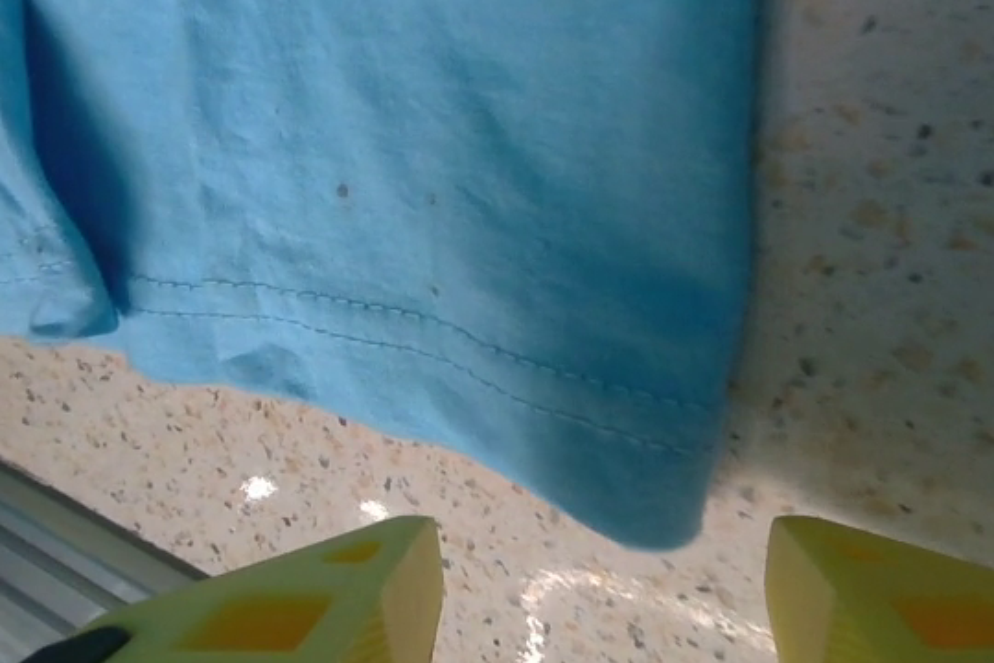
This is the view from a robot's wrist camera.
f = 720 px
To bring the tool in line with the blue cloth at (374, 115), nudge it left.
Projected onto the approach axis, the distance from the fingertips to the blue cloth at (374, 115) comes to 4.2 centimeters.
